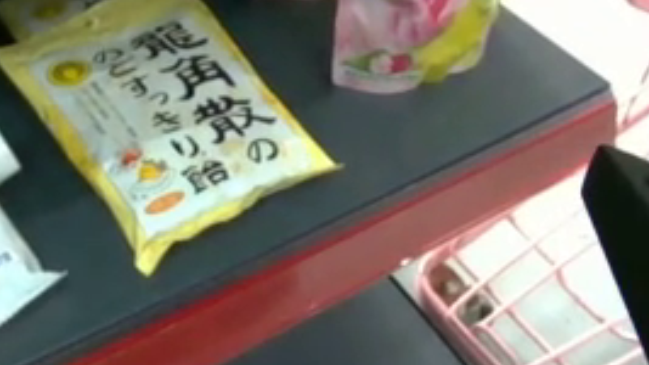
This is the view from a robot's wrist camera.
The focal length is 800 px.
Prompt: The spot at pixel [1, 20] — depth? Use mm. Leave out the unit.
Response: 527

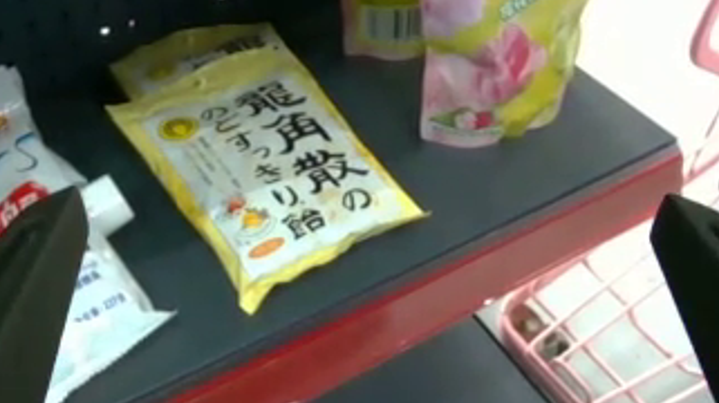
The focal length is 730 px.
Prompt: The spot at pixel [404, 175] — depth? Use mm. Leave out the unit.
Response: 499

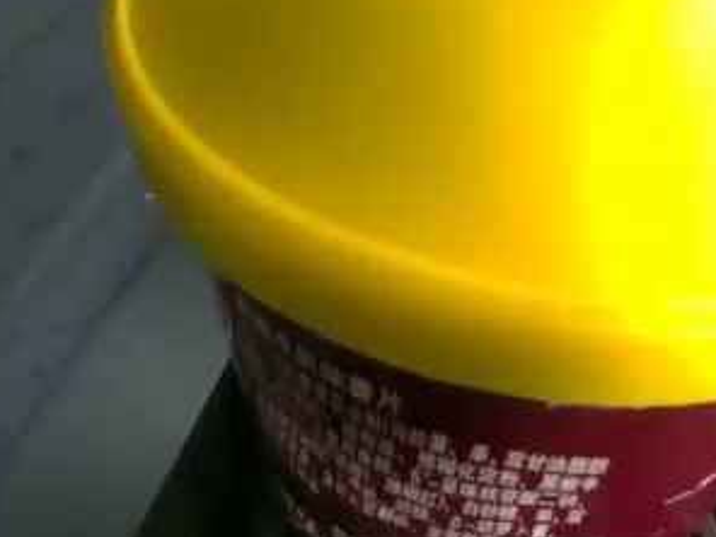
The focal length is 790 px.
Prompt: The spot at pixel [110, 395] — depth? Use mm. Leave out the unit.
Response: 274

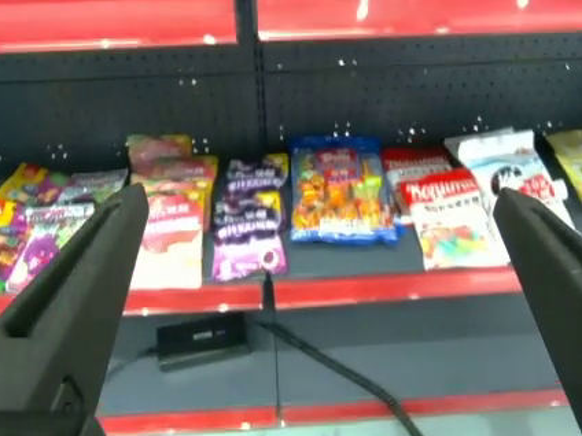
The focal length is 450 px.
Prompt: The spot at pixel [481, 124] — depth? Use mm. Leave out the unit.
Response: 818

